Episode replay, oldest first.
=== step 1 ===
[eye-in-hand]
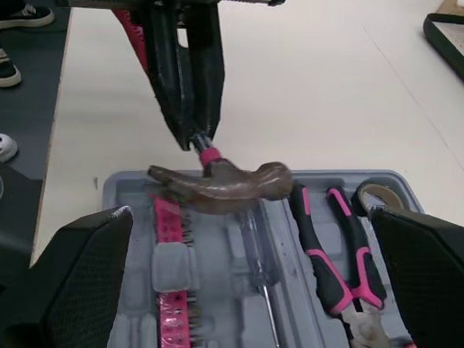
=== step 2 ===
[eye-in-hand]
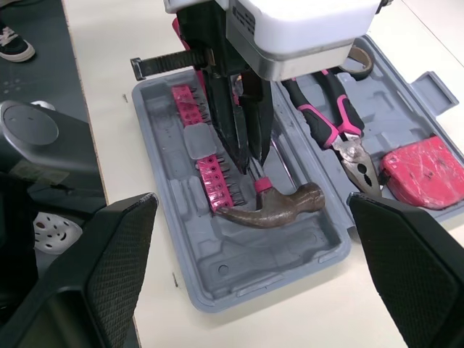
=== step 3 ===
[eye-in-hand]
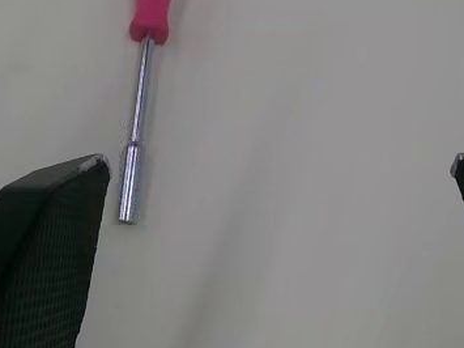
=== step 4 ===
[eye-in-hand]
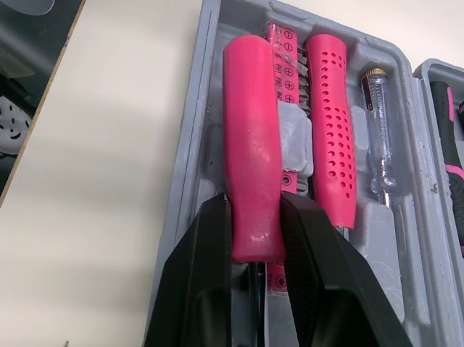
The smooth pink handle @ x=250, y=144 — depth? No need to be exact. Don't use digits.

Ninety-four millimetres.

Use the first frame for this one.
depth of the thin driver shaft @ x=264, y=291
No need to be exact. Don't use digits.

Two hundred twenty millimetres.

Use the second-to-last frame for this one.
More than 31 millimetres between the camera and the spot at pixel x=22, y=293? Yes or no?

Yes.

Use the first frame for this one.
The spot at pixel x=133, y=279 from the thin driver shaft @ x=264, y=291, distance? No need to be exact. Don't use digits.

Eighty-two millimetres.

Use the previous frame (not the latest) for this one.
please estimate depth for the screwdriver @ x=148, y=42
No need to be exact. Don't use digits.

Two hundred thirty-three millimetres.

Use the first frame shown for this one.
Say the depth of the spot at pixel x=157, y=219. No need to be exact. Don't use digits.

Two hundred twenty-nine millimetres.

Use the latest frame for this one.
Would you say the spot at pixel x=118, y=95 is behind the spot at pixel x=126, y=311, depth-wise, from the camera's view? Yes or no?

Yes.

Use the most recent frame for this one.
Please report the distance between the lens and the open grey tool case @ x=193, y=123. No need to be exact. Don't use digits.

One hundred six millimetres.

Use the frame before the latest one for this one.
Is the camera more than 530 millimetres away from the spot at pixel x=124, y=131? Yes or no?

No.

